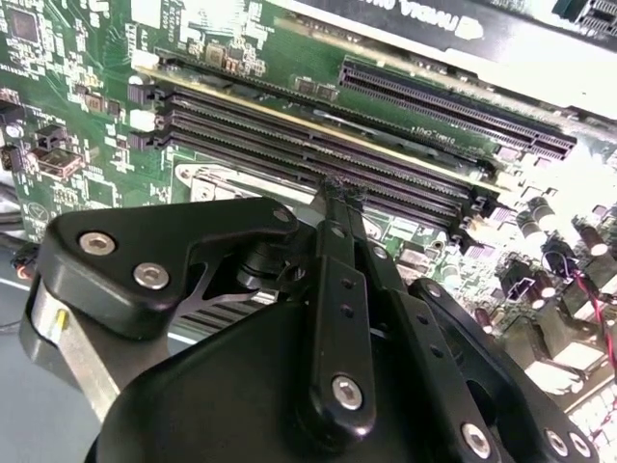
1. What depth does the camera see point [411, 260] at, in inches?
The camera is 7.2 inches from point [411, 260].
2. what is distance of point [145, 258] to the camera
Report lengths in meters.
Close to 0.074 meters.
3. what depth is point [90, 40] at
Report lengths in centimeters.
Roughly 15.5 centimeters.
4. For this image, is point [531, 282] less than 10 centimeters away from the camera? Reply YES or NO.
NO
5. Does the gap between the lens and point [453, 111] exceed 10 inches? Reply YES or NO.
NO
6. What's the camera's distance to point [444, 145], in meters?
It's roughly 0.156 meters from the lens.
